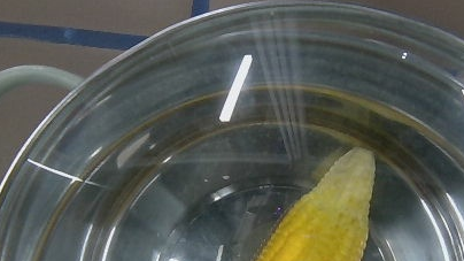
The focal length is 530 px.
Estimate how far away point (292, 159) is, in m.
0.26
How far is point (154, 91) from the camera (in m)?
0.21
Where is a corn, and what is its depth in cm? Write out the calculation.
Pixel: (322, 232)
Opposite edges: (294, 206), (363, 250)
Apparent size = sqrt((363 - 294)^2 + (250 - 206)^2) = 82 px
True size: about 3.7 cm
Depth = focal length * true size / apparent size = 530 * 3.7 / 82 = 23.9 cm
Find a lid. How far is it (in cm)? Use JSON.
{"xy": [141, 202], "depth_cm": 25.6}
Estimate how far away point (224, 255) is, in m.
0.29
